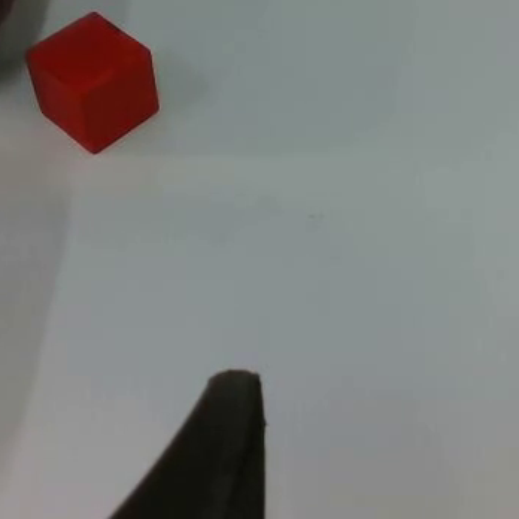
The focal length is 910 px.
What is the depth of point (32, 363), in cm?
43.0
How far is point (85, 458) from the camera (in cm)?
40.0
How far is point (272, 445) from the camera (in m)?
0.404
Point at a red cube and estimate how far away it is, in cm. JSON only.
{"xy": [91, 72], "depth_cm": 49.0}
